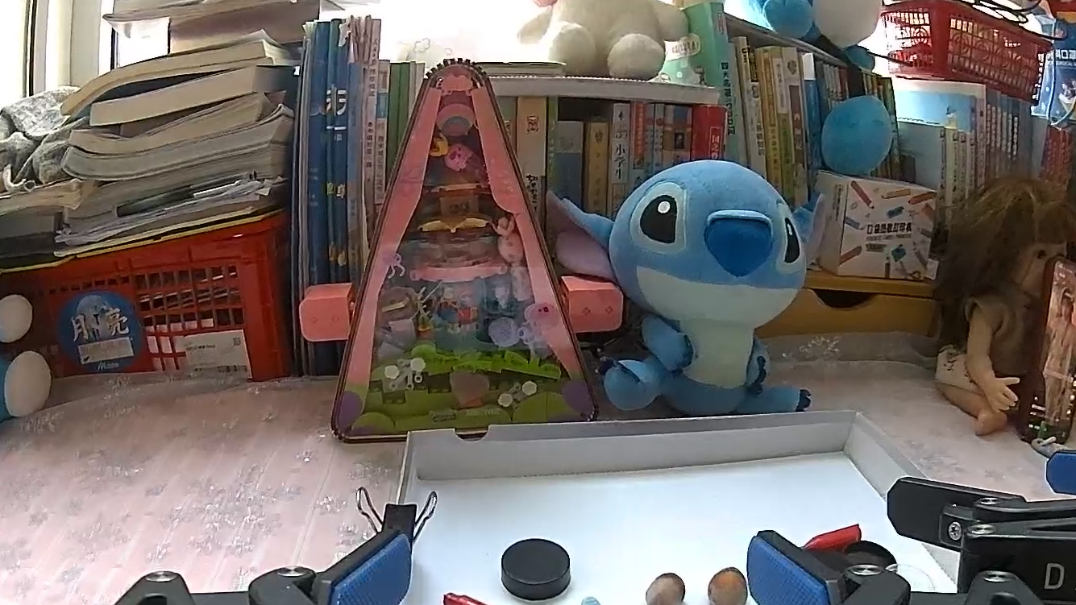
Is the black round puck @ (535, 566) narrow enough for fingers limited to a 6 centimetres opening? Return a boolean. true
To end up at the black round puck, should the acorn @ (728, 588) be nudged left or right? left
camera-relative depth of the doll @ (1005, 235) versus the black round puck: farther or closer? farther
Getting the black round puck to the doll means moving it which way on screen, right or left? right
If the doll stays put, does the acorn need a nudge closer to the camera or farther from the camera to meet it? farther
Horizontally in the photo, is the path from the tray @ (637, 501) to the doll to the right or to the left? right
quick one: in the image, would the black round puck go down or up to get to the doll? up
